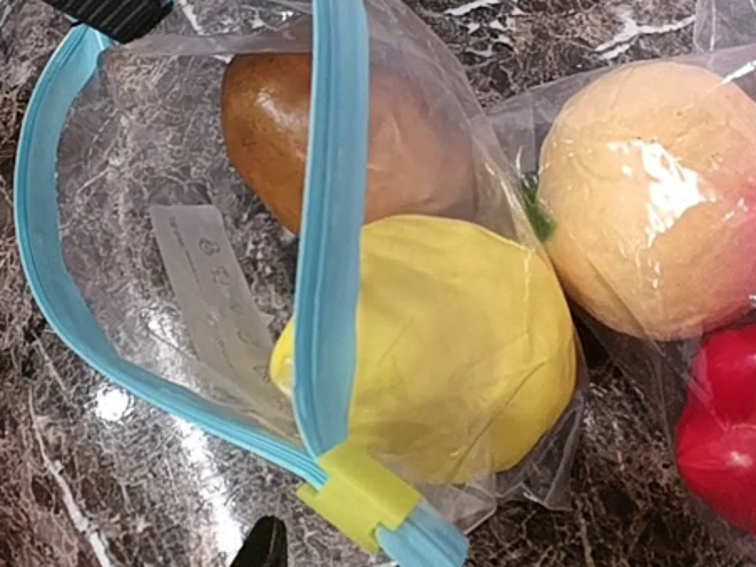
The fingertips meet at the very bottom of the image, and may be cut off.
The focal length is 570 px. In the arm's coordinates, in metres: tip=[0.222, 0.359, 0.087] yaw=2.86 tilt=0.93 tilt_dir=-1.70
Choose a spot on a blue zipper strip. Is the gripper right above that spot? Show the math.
Blue zipper strip: at (429, 549)
Where the gripper would land: (398, 531)
Offset right in the picture: about 0.016 m
Offset up in the picture: about -0.002 m
Picture right, in the arm's axes = (cos(yaw), sin(yaw)) = (cos(2.86), sin(2.86)) = (-0.961, 0.278)
Picture up, in the arm's axes = (-sin(yaw), cos(yaw)) = (-0.278, -0.961)
Move = offset right * picture right + offset up * picture up = 0.016 * (-0.961, 0.278) + (-0.002) * (-0.278, -0.961) = (-0.015, 0.006) m
Target = tip + move = (0.222, 0.359) + (-0.015, 0.006) = (0.207, 0.365) m
Length of the move = sqrt((-0.015)^2 + 0.006^2) = 0.016 m
Lined up (within 0.02 m)? 0.016 < 0.02, so yes
